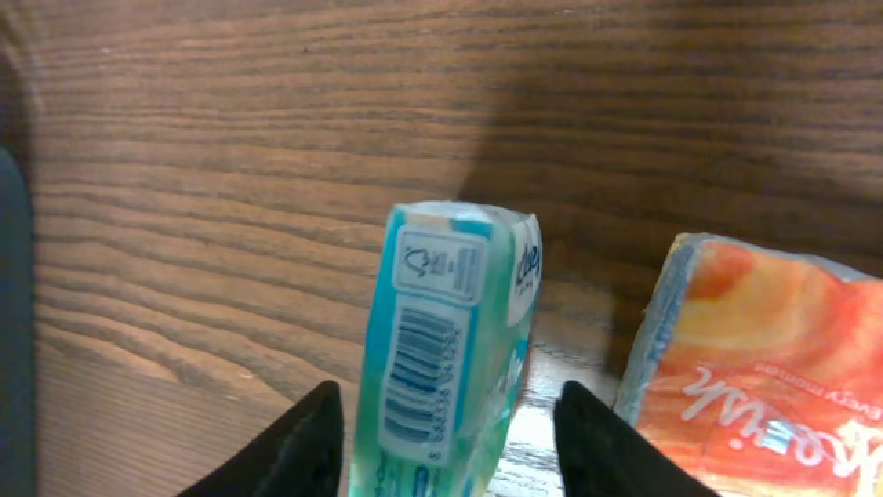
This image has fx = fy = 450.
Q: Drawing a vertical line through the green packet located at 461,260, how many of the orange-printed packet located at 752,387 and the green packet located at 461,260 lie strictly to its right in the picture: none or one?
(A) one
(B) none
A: (A)
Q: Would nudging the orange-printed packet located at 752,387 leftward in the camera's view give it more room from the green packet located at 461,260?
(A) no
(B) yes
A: (A)
